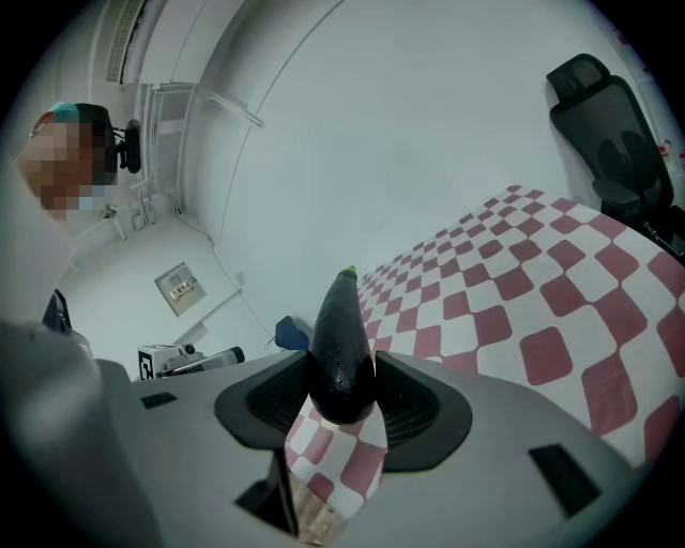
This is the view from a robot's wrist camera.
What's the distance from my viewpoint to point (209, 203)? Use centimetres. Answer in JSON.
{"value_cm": 147.5}

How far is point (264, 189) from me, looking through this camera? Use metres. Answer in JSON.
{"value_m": 1.071}

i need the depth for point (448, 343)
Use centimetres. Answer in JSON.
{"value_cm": 26.9}

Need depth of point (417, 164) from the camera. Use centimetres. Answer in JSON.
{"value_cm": 63.1}

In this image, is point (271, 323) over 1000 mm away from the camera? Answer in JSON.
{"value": true}

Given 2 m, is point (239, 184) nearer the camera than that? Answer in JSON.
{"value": true}

